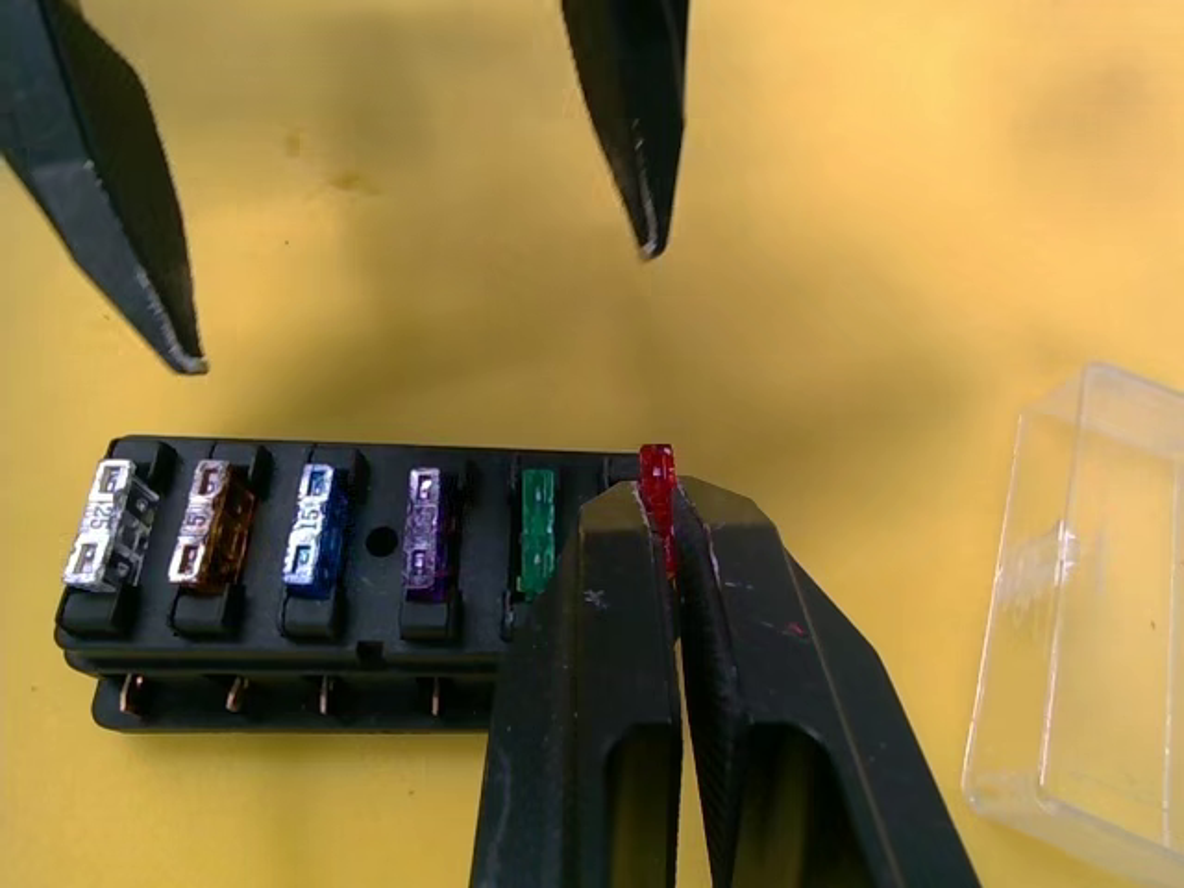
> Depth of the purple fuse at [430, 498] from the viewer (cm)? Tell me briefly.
11.4 centimeters or so.
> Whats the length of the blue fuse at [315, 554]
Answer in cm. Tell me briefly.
around 2.0 centimeters
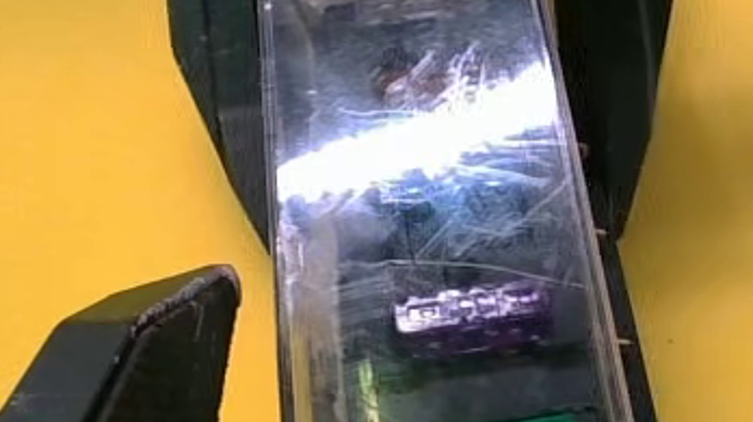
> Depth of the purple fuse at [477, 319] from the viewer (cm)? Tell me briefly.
11.4 centimeters or so.
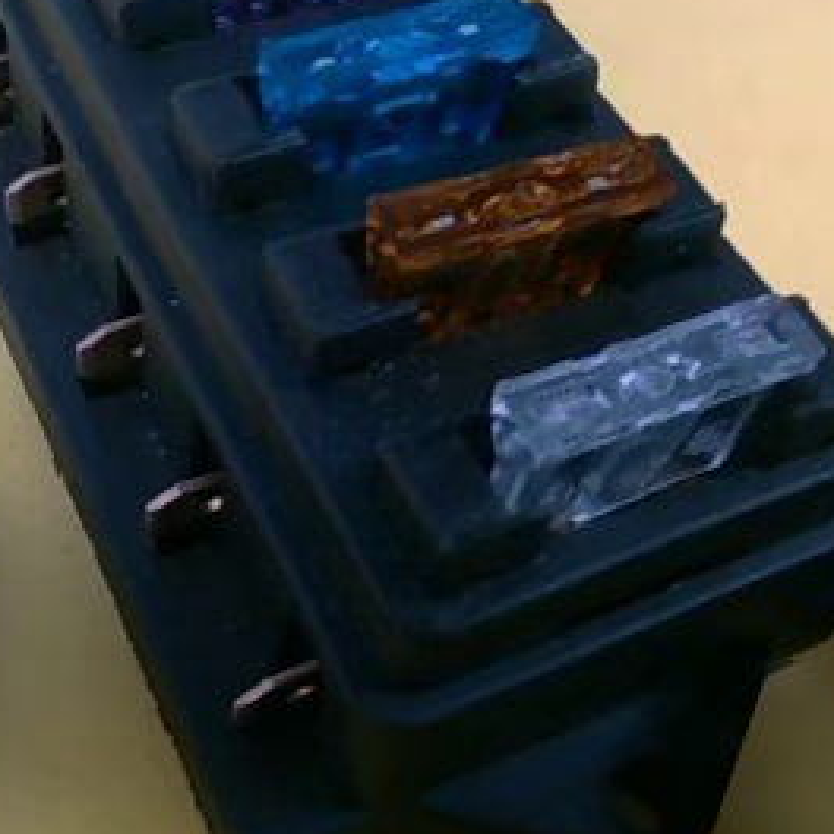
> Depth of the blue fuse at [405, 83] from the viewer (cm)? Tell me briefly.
8.9 centimeters or so.
